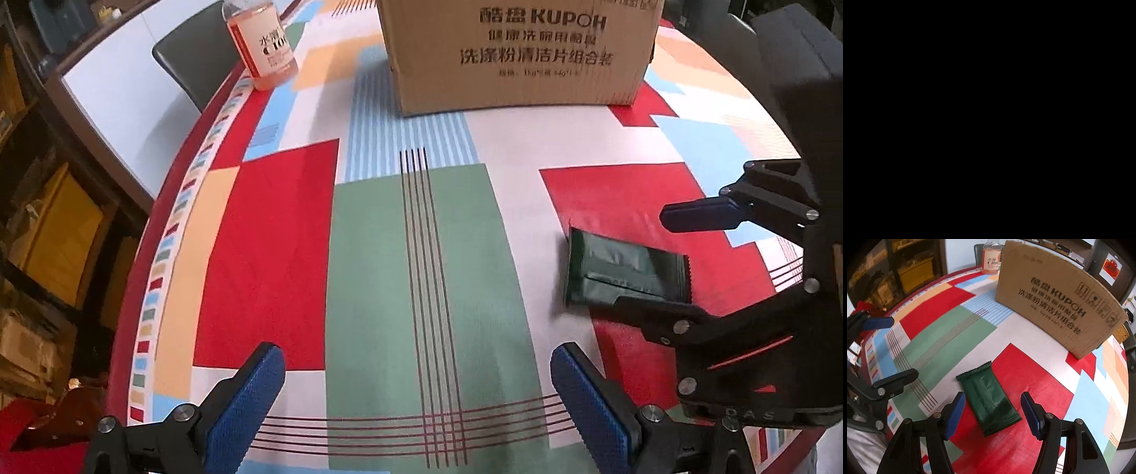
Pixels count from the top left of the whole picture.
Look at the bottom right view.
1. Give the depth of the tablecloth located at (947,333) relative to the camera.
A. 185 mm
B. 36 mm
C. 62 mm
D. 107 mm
A
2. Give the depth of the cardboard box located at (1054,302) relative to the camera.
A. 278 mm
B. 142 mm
B
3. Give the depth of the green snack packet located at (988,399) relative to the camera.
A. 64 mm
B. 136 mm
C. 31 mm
B
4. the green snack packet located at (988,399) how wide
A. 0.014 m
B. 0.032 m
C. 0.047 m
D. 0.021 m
C
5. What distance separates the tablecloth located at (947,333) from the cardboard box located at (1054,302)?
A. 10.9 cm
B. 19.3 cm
B
